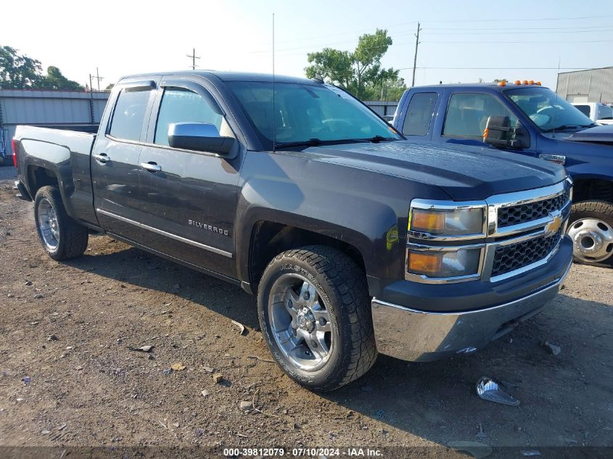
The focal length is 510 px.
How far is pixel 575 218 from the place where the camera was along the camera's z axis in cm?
544

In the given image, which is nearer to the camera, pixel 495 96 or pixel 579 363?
pixel 579 363

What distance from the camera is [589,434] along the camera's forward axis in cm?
274

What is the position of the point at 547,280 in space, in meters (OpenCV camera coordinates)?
(1.40, 0.30, 2.99)

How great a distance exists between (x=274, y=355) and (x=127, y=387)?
3.01 ft

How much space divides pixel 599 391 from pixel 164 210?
3181mm

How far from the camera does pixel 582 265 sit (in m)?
5.51

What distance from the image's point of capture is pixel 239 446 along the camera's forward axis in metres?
2.62

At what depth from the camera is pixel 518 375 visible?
10.9 ft

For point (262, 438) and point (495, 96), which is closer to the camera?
point (262, 438)

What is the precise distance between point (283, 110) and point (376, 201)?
1470 mm

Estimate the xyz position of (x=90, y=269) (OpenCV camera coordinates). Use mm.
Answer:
(-2297, 424, 5469)

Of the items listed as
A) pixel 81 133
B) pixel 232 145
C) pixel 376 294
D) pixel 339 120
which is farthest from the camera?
pixel 81 133

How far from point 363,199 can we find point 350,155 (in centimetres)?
55

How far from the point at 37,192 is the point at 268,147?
3.65 m

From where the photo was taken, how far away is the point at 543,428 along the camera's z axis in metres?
2.79

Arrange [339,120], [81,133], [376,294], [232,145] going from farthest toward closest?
[81,133]
[339,120]
[232,145]
[376,294]

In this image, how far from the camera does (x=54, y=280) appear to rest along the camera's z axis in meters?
5.11

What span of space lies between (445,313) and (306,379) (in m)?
0.99

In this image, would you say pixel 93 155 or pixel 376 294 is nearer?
pixel 376 294

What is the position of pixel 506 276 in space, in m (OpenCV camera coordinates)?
(1.07, 0.25, 2.74)

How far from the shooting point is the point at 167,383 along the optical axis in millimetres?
3207

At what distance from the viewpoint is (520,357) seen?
11.7ft
